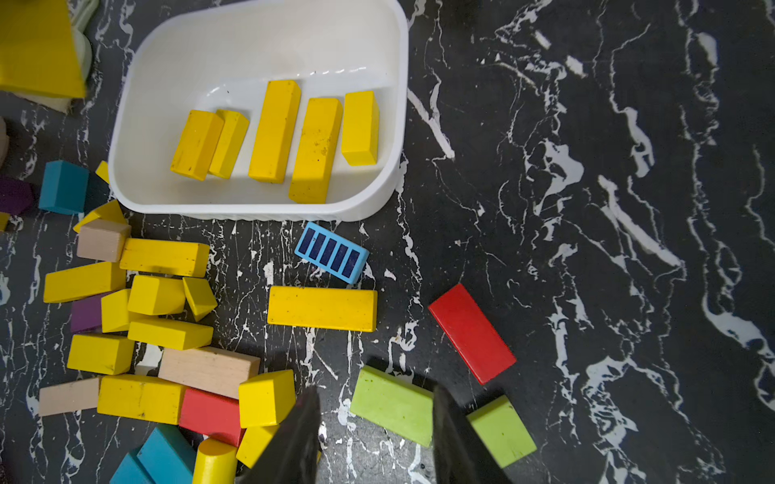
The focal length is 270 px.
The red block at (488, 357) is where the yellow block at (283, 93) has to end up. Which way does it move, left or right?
right
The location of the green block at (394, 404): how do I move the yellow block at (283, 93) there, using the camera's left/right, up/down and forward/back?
3.9 inches to the right, 9.4 inches down and 2.4 inches back
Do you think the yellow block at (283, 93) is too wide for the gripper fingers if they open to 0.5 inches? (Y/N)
Y
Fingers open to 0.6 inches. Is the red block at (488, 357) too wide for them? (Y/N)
Y
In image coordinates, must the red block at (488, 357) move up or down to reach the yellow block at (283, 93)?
up
